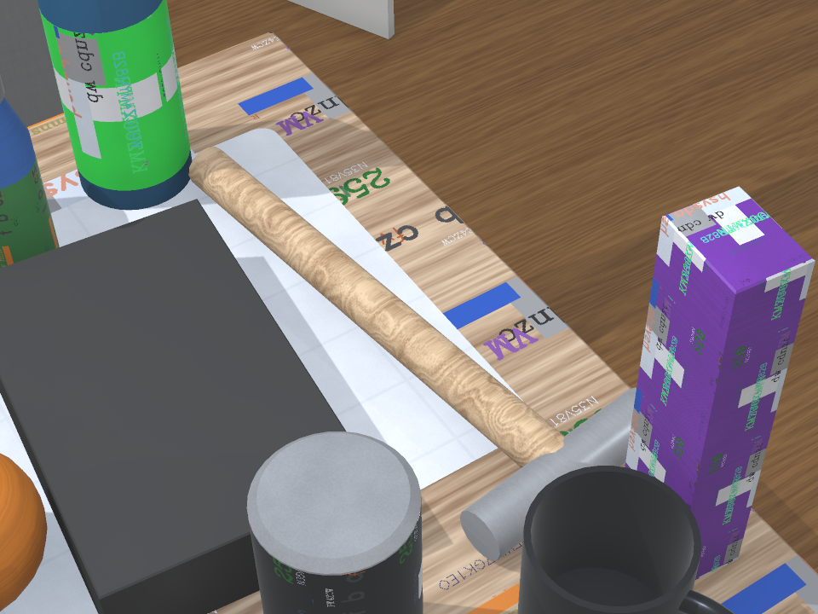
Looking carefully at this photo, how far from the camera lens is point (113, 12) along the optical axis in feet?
2.458

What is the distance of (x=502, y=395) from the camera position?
714 mm

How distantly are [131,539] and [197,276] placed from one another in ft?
0.519

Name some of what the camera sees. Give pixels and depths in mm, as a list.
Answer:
- hammer [426,359]: 734 mm

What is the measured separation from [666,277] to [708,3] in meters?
1.588

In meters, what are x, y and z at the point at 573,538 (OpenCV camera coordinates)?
(0.072, 0.102, 0.651)

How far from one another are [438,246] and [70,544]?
0.884 feet

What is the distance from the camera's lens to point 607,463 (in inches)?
27.30

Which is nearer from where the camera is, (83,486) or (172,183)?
(83,486)

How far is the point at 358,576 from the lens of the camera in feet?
1.774

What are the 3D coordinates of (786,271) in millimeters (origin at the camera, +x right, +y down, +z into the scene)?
(136, -13, 533)

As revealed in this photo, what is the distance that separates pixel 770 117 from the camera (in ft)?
6.221

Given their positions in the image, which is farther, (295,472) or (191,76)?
(191,76)

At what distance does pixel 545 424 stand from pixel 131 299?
21.3cm

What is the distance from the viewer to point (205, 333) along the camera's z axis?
717mm

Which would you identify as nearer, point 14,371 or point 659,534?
point 659,534

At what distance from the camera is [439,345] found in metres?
0.736

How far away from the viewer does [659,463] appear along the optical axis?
0.632 metres
